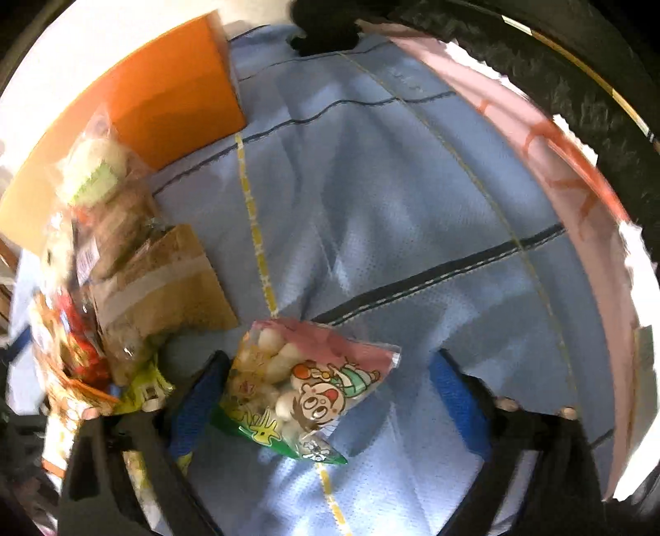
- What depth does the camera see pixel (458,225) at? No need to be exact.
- From the lens, pixel (458,225) is about 151 millimetres away.
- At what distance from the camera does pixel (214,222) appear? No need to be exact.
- In this image, the depth of pixel (214,222) is roughly 163 millimetres.
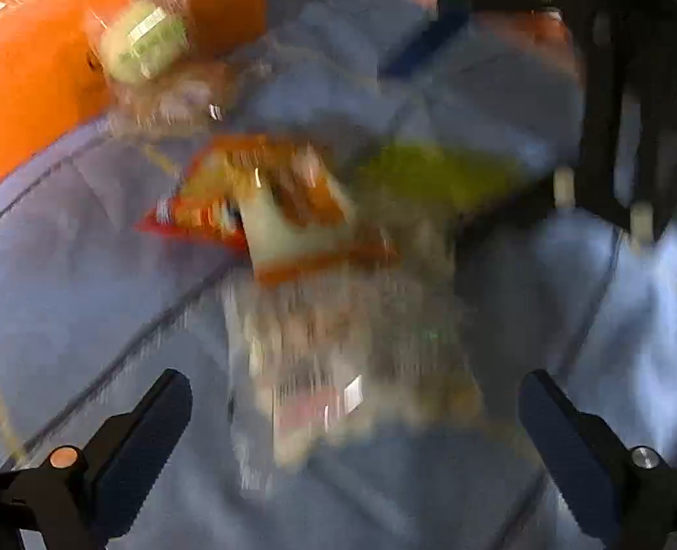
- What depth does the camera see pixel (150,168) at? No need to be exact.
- From the lens, pixel (150,168) is about 248 millimetres away.
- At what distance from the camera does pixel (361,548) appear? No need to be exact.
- In this image, the depth of pixel (361,548) is roughly 124 millimetres.
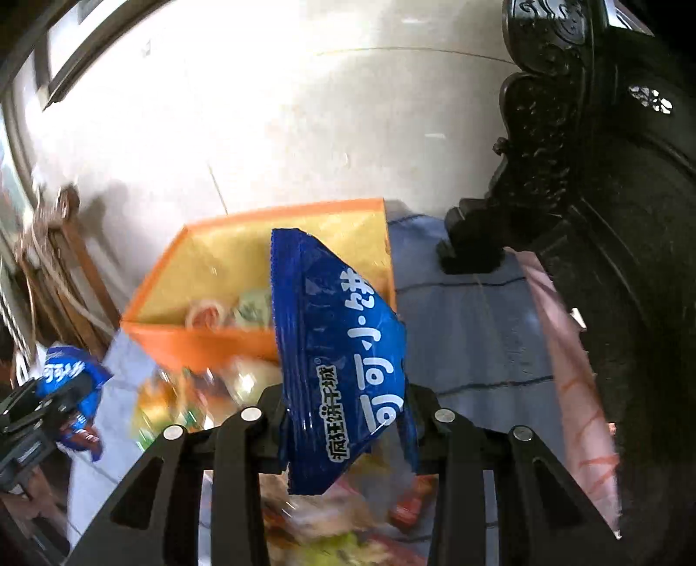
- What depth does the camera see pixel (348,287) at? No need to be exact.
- From the lens, pixel (348,287) is about 105 millimetres away.
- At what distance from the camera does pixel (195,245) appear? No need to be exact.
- In this image, the depth of pixel (195,245) is roughly 405 millimetres.
